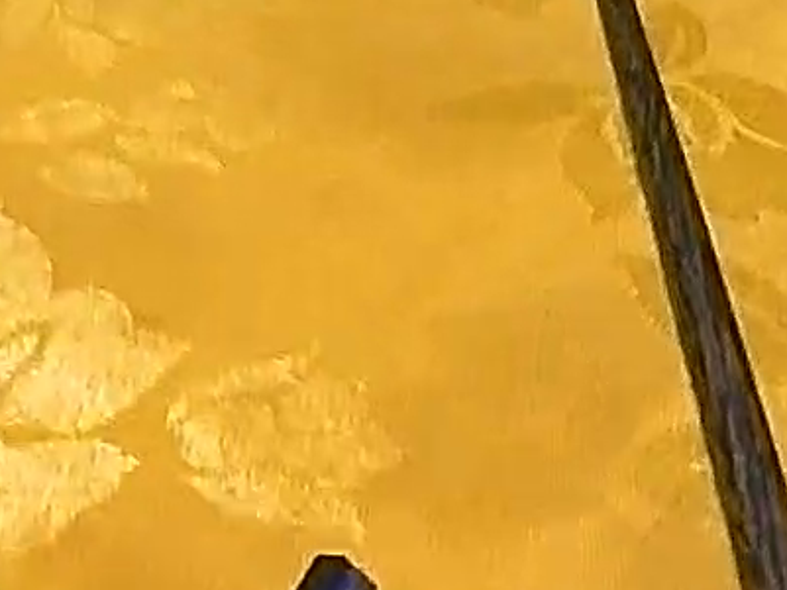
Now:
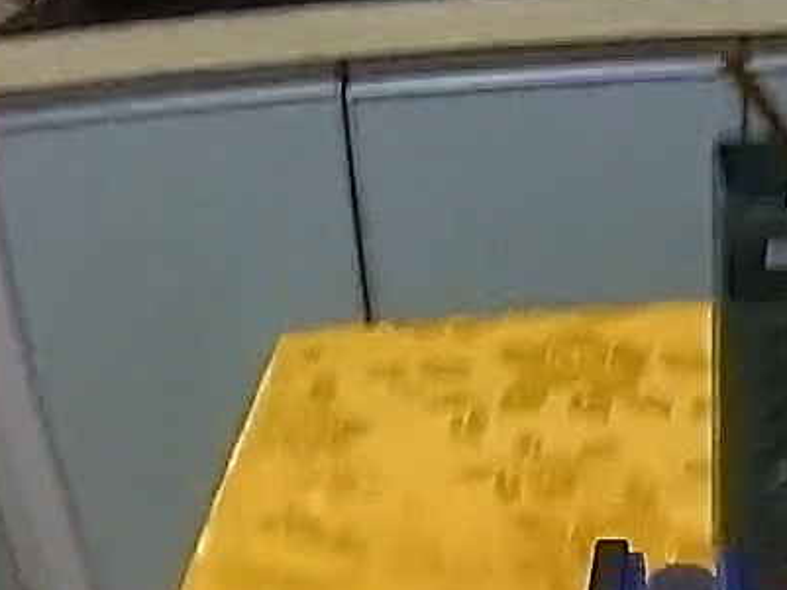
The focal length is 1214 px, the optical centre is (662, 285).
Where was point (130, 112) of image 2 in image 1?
out of view
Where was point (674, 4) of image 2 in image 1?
out of view
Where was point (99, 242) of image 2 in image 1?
out of view
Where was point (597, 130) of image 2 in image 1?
out of view
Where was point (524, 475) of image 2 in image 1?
out of view
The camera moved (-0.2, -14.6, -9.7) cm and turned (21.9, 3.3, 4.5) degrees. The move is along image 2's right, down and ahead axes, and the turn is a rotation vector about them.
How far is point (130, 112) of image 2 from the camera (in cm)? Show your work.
Same point in image 1: out of view, so can't triangulate
Depth ≈ 102.4 cm
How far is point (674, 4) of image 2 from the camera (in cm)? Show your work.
Same point in image 1: out of view, so can't triangulate
Depth ≈ 107.1 cm
